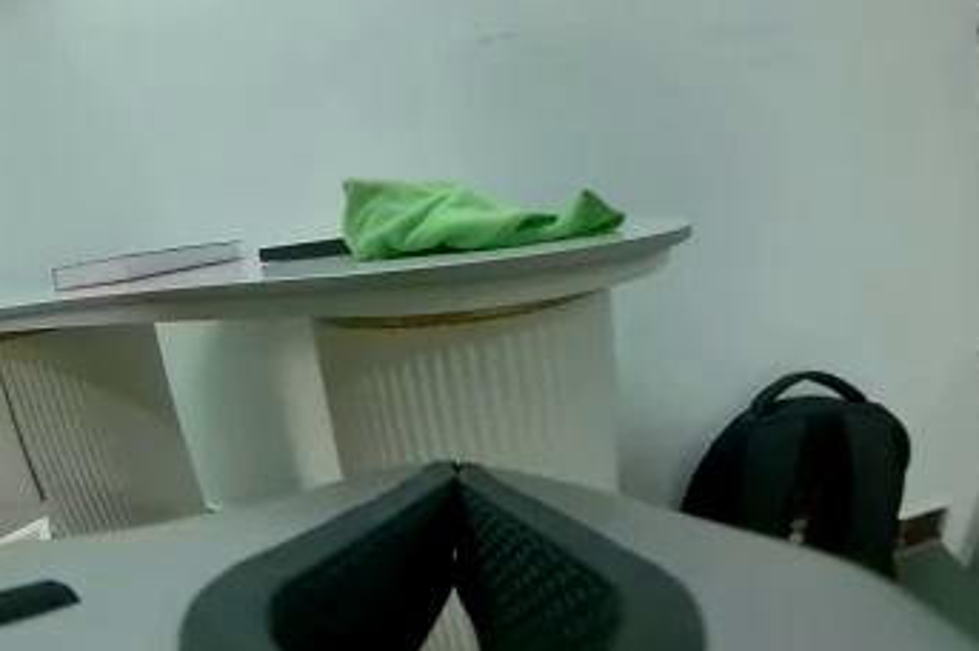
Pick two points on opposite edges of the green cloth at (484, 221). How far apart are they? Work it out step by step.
Actual size ≈ 17.7 cm
Endpoints: (341, 221), (623, 221)
Size in the image = 623 - 341 = 282 px
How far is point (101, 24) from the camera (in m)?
0.886
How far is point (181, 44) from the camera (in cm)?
81.5
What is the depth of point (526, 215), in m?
0.236
